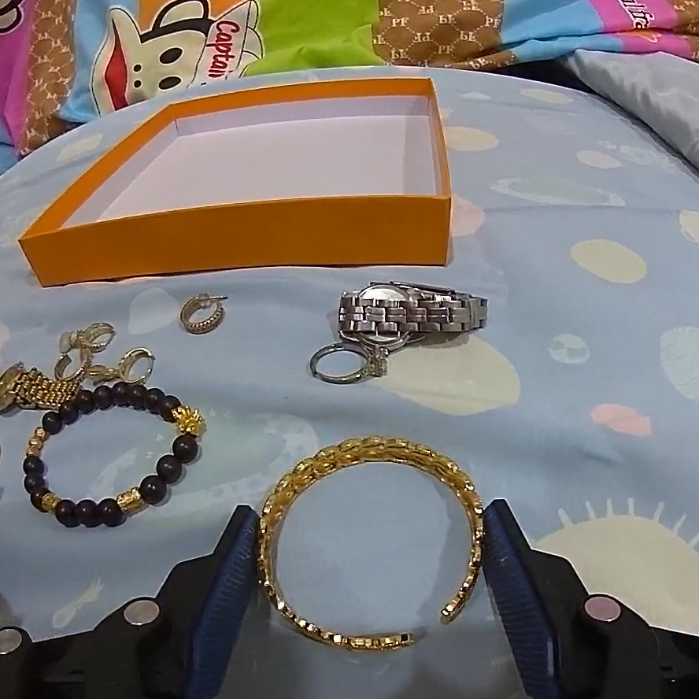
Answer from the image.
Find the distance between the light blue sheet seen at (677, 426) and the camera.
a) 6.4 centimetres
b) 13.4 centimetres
b
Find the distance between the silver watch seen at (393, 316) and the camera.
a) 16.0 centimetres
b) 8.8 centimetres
a
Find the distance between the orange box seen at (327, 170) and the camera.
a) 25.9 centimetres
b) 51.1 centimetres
a
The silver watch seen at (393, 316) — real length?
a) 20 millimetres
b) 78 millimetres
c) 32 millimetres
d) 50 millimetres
d
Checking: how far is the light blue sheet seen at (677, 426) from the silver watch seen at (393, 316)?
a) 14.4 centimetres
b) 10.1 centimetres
b
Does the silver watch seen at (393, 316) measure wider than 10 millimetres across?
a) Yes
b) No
a
